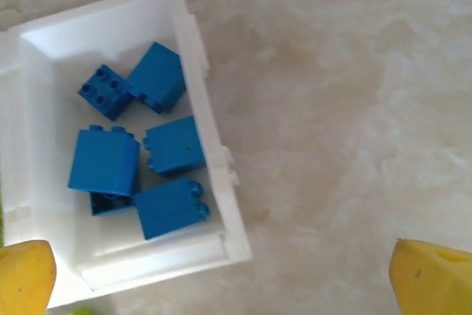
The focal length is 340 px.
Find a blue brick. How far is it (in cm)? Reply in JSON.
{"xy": [169, 207], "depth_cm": 22.7}
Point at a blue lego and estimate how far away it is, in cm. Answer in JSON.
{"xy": [173, 144], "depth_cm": 23.8}
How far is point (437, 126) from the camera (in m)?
0.25
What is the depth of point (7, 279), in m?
0.07
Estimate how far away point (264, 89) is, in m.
0.28
